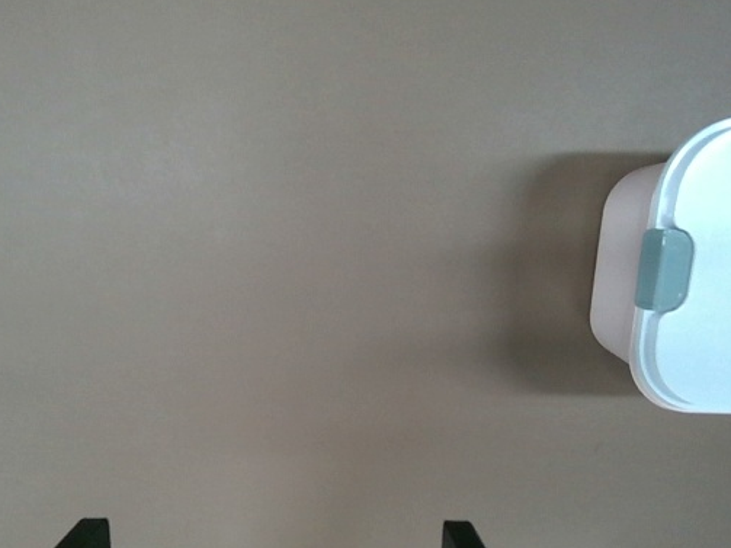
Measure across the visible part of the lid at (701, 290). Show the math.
Actual span ≈ 22.8 cm
Endpoints: (701, 133), (701, 412)
Apparent span = 412 − 133 = 279 px
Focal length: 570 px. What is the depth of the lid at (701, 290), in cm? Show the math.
Distance = focal length × actual span ÷ apparent span = 570 × 22.8 ÷ 279 = 46.6 cm
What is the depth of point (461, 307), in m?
0.605
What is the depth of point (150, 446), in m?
0.643
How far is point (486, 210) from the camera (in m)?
0.581
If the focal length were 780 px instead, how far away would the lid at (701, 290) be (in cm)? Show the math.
Distance = focal length × actual span ÷ apparent span = 780 × 22.8 ÷ 279 = 63.7 cm
